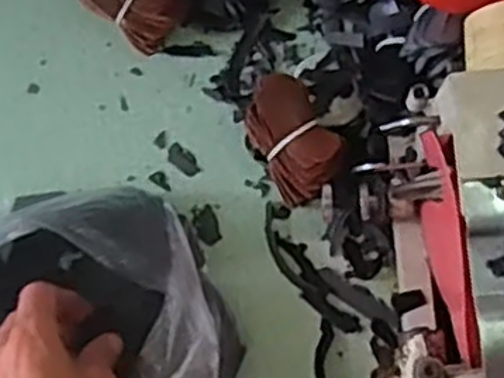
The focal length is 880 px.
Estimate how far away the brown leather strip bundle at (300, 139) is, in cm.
58.5
